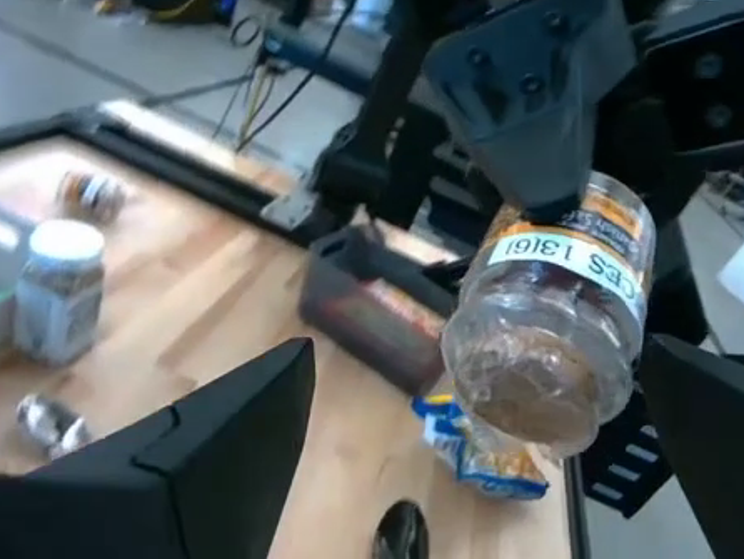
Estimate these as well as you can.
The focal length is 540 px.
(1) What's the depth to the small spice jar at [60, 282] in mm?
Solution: 384
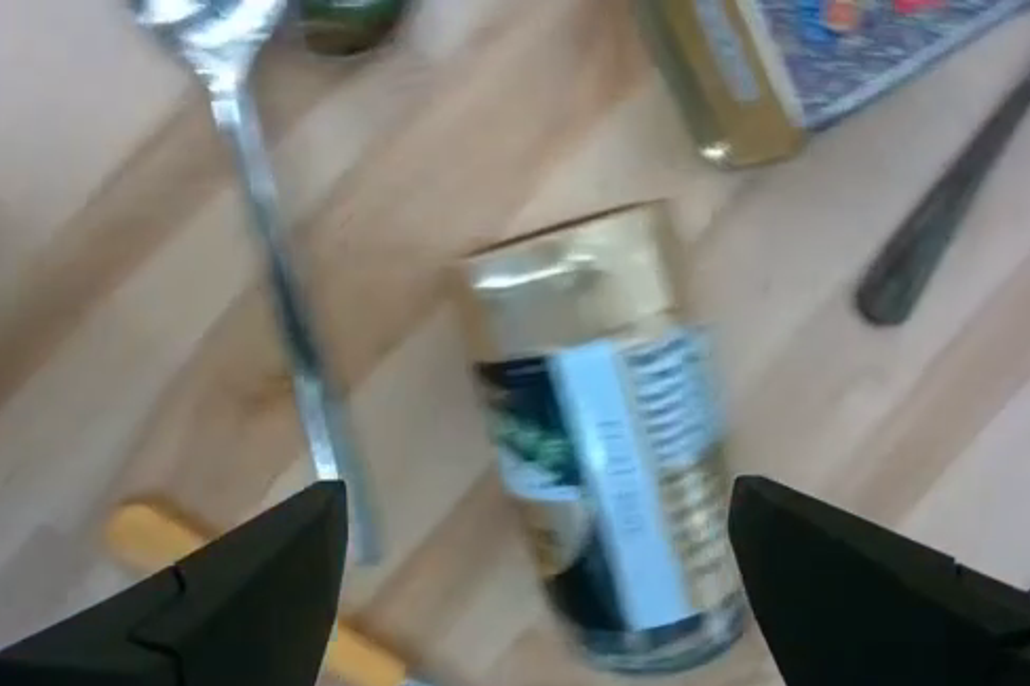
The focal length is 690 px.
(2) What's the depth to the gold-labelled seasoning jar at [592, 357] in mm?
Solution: 145
